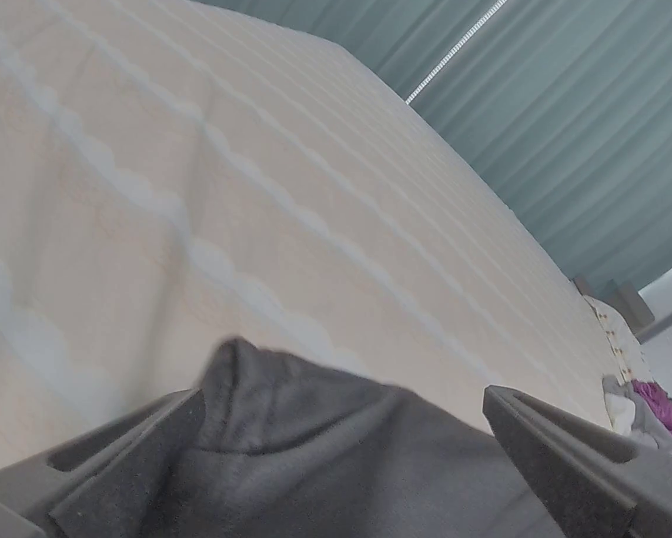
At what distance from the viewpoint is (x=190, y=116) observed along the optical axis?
0.604 feet

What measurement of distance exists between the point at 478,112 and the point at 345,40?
0.68 metres

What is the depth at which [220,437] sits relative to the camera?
91 millimetres

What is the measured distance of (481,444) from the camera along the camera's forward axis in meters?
0.16

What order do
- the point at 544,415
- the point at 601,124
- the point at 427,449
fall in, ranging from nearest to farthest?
1. the point at 544,415
2. the point at 427,449
3. the point at 601,124

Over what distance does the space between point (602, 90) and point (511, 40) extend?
18.16 inches

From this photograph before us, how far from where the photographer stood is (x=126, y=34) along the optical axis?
0.19m

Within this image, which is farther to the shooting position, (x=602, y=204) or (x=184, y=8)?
(x=602, y=204)

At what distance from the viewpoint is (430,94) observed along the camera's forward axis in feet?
3.81

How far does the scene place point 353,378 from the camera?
0.14 m

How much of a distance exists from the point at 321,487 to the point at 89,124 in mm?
202

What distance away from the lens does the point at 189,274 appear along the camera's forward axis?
12.2 cm

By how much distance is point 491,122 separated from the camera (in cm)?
114.8

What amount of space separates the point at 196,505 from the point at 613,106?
5.527 ft

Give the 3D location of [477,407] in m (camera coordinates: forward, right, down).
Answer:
(0.195, 0.099, 0.100)

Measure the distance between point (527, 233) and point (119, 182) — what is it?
1.17 meters

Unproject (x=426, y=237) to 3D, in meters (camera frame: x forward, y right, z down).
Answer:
(0.308, 0.094, -0.032)

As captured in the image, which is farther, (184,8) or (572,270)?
(572,270)

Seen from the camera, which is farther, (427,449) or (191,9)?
(191,9)

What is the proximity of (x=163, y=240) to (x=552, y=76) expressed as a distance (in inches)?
59.39

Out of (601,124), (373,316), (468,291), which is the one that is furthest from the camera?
(601,124)

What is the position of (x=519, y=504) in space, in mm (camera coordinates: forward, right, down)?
(150, 116, 155)

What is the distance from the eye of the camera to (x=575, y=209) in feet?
3.98
